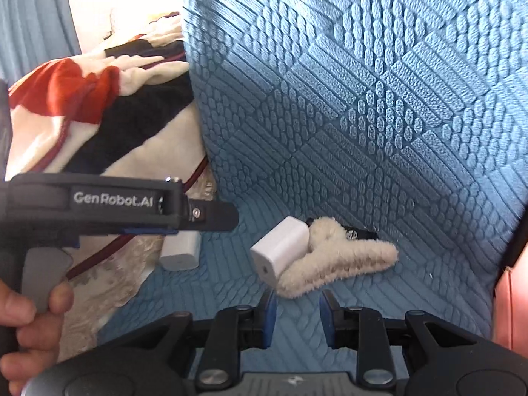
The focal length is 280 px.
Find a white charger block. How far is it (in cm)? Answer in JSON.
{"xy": [281, 247], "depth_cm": 24.7}
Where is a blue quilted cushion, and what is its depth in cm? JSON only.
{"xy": [368, 128], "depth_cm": 23.2}
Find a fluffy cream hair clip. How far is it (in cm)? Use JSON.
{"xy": [341, 260], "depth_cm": 25.0}
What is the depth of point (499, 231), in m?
0.210
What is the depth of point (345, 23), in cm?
17.7
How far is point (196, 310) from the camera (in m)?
0.260
